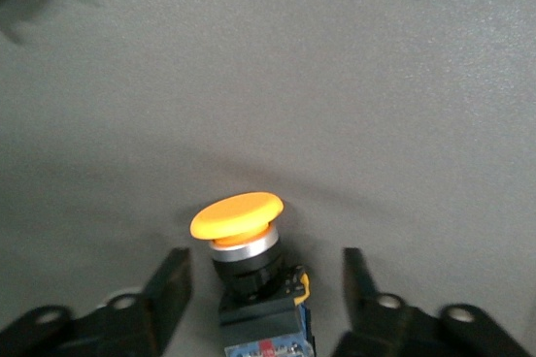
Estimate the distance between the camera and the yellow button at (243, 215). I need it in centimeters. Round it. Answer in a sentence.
The yellow button at (243, 215) is at a depth of 15 centimeters.
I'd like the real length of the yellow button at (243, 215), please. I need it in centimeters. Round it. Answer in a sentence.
Lengthwise, the yellow button at (243, 215) comes in at around 4 centimeters.
